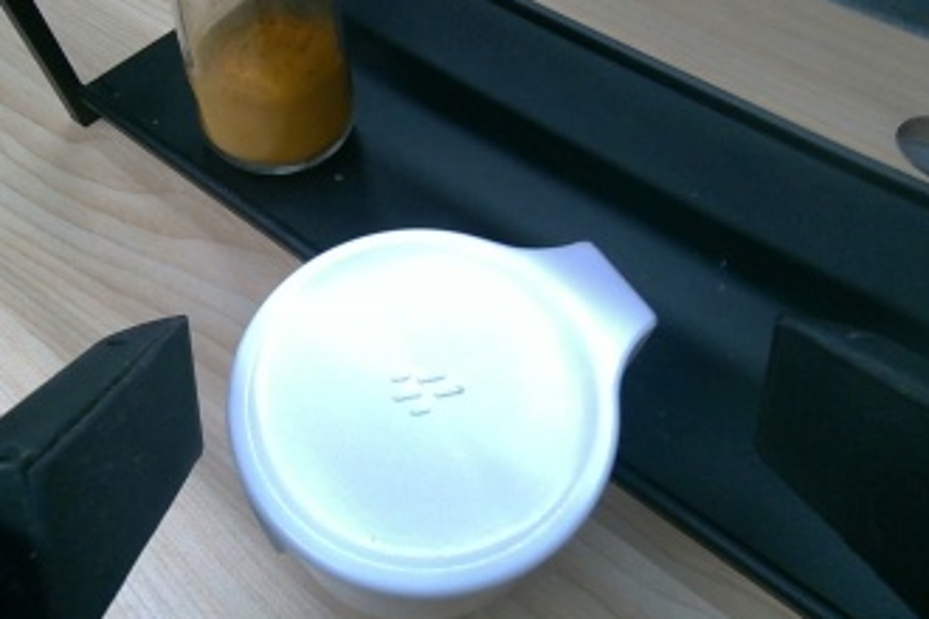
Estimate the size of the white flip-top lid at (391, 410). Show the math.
Actual size: about 5.7 cm
Edges: (233, 395), (617, 432)
Size in pixels = sqrt((617 - 233)^2 + (432 - 395)^2) = 386 px
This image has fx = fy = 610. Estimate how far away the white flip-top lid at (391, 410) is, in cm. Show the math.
Depth = focal length * actual size / size in pixels = 610 * 5.7 / 386 = 9.0 cm
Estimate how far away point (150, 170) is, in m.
0.281
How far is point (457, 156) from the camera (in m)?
0.274
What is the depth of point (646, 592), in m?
0.197
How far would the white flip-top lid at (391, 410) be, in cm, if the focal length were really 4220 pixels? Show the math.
Depth = focal length * actual size / size in pixels = 4220 * 5.7 / 386 = 62.3 cm
